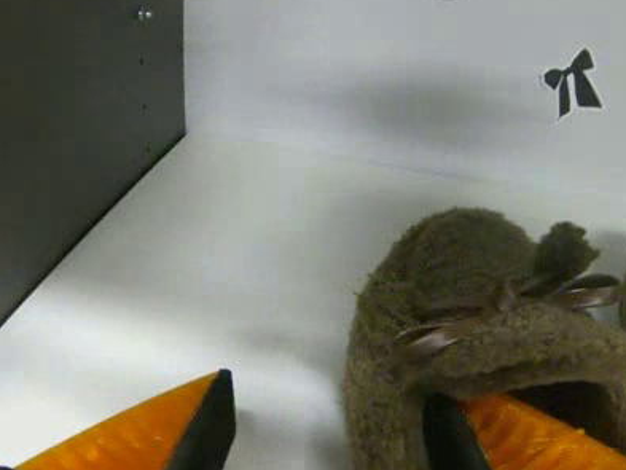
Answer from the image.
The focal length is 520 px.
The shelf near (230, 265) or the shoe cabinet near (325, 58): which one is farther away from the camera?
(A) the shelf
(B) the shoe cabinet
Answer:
B
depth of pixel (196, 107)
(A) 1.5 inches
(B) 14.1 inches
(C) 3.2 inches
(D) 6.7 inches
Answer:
B
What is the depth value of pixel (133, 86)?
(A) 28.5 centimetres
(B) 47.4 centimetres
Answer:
A
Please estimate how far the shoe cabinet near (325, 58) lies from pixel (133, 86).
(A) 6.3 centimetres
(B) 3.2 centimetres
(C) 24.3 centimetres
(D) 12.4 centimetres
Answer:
D
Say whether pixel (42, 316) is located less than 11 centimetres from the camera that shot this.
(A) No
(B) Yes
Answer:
A
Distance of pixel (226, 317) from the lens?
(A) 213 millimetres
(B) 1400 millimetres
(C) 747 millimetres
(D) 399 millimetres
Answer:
A
